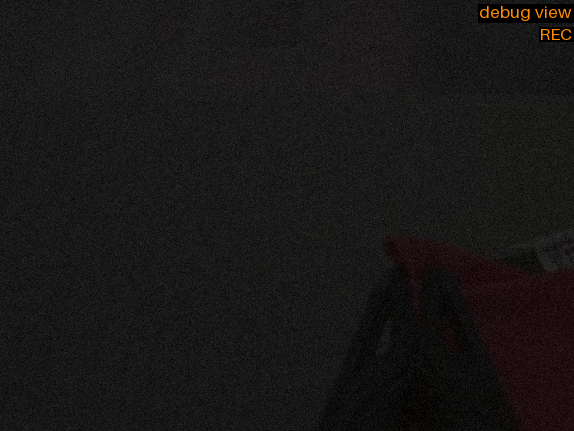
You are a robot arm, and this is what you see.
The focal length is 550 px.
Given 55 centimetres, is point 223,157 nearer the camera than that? Yes
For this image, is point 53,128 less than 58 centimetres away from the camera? Yes
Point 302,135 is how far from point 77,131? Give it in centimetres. 10.0 centimetres or so.
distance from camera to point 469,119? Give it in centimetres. Estimated at 24.6 centimetres.
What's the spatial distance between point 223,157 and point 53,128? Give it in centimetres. I get 8.5 centimetres.
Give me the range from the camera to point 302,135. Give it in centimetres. 24.7 centimetres from the camera.
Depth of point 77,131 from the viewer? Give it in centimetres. Its depth is about 27.1 centimetres.
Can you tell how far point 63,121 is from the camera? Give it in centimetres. The depth is 27.9 centimetres.
